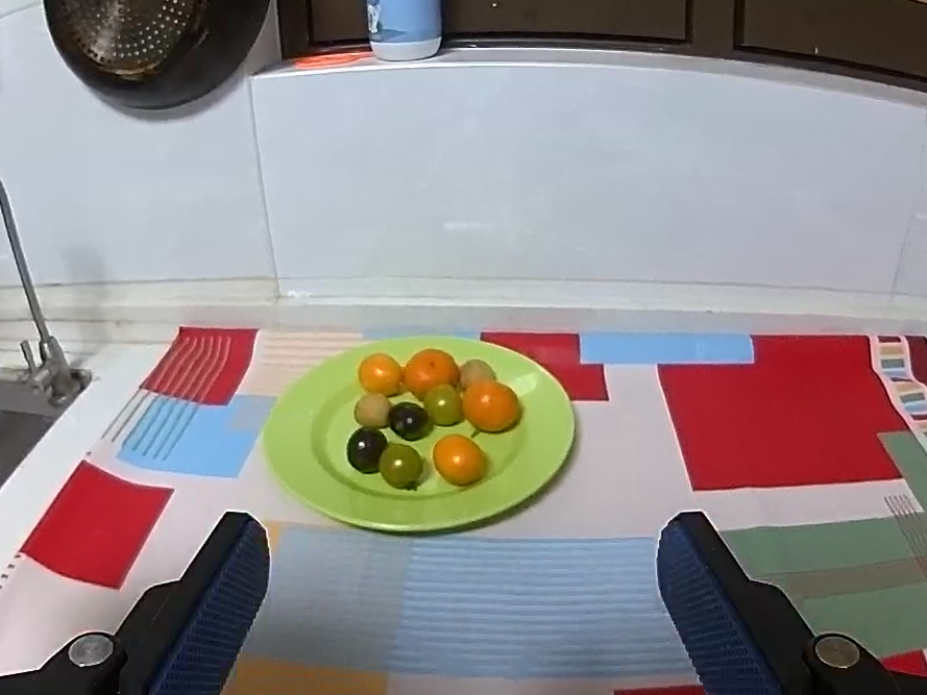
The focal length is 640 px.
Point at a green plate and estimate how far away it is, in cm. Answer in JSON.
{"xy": [537, 451], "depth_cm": 42.3}
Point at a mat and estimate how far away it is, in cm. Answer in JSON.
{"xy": [766, 430], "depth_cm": 44.8}
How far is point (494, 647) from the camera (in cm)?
30.7
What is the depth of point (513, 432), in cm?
45.1
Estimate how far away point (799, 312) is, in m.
0.519
